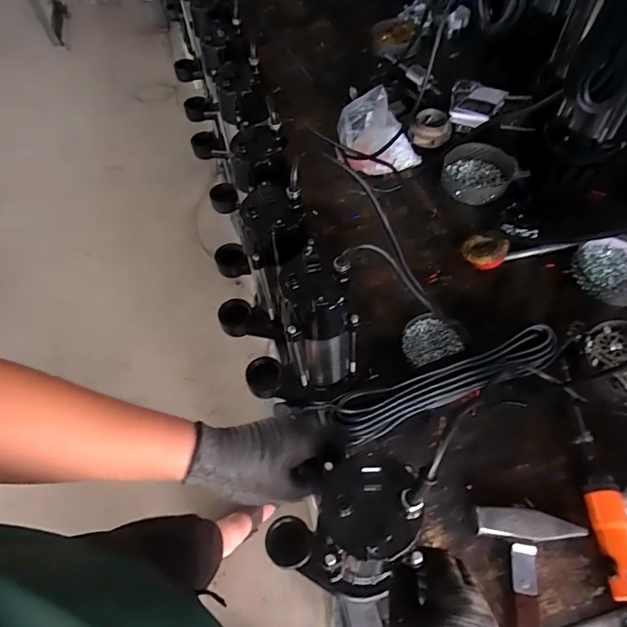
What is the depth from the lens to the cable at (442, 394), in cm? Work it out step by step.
Edges: (341, 424), (557, 342)
Physical size across the view: about 32.5 cm
Size in pixels = sqrt((557 - 341)^2 + (424 - 342)^2) = 231 px
Focal length: about 450 px
Distance = focal length * physical size / size in pixels = 450 * 32.5 / 231 = 63.3 cm
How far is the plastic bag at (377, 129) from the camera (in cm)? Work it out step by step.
Edges: (361, 95), (401, 171)
Physical size across the view: about 17.3 cm
Size in pixels = sqrt((401 - 361)^2 + (171 - 95)^2) = 86 px
Distance = focal length * physical size / size in pixels = 450 * 17.3 / 86 = 90.5 cm
